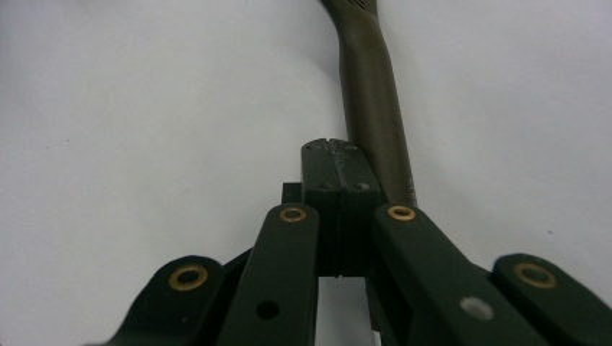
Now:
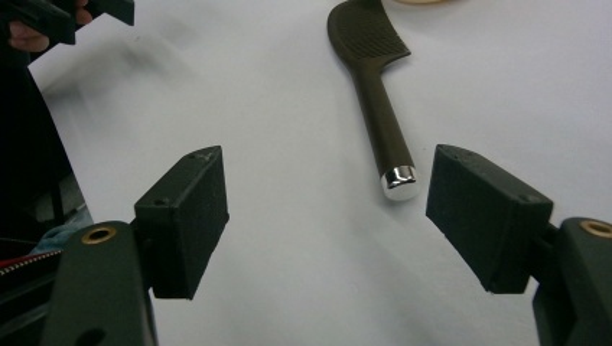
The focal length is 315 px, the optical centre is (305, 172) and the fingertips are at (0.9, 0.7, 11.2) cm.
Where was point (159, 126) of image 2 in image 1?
[73, 94]
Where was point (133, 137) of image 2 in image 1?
[34, 110]
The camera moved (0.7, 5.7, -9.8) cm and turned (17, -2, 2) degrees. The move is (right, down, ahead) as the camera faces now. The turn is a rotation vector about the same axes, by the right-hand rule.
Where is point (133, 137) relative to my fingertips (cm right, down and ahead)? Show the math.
Same point in image 1: (34, 110)
Lens distortion: small
With the camera's turn undone = (34, 110) rotated by (-17, 2, -2) degrees = (55, 214)
Parallax in x = 55 − 133 = -78 px
Pixels from centre = 55 − 305 = -250 px
Depth = (focal length × move right − pixels from centre × move ahead) / parallax = (315 × 0.7 − (-250) × (-9.8)) / (-78) = (220.5 − 2450) / (-78) = -2229.5 / (-78) = 28.6 cm
Right of the camera = (x − centre x) × depth / focal length = (133 − 305) × 28.6 / 315 = -15.6 cm
Down from the camera = (y − centre y) × depth / focal length = (137 − 172) × 28.6 / 315 = -3.2 cm
From the fingertips = (right, down, depth) − fingertips = (-15.6, -3.2, 28.6) − (0.9, 0.7, 11.2) = (-16.5, -3.9, 17.4) cm
Between the fingers? no
